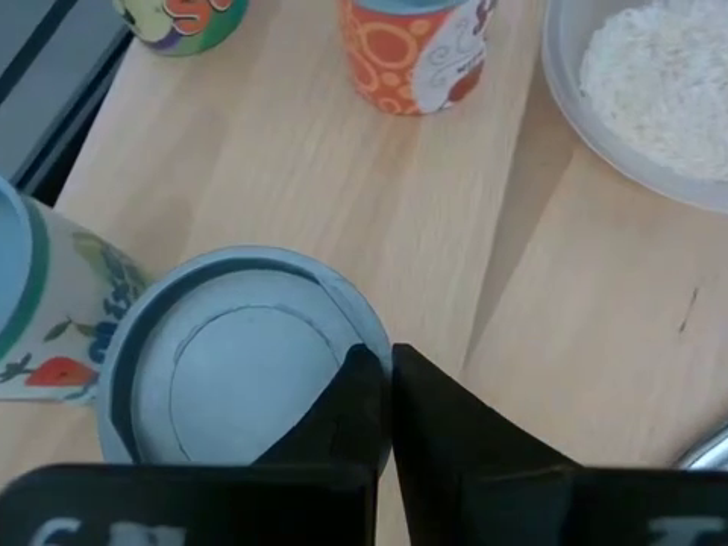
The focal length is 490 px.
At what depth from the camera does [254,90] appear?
22.8 cm

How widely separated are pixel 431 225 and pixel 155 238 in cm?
11.9

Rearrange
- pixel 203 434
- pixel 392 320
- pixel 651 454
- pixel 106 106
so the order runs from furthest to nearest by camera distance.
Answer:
pixel 106 106 > pixel 651 454 > pixel 392 320 > pixel 203 434

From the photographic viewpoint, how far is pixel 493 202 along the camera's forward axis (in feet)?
0.652

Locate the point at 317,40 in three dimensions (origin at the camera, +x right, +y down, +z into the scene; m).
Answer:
(-0.022, -0.111, 0.233)

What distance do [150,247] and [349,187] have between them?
0.296ft

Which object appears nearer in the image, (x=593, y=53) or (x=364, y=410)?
(x=364, y=410)

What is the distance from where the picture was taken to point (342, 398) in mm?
77

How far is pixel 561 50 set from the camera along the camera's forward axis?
0.214 meters

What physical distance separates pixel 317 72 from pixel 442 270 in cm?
11.2

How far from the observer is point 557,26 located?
0.218 metres

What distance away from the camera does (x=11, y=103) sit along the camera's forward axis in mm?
1447

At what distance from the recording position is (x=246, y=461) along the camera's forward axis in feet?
0.355

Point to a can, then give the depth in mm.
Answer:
(226,364), 114 mm

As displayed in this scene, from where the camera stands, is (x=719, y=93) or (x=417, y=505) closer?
(x=417, y=505)

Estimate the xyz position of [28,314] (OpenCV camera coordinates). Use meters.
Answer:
(-0.087, 0.011, 0.121)

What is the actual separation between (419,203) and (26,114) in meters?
1.679

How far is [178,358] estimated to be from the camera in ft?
0.379
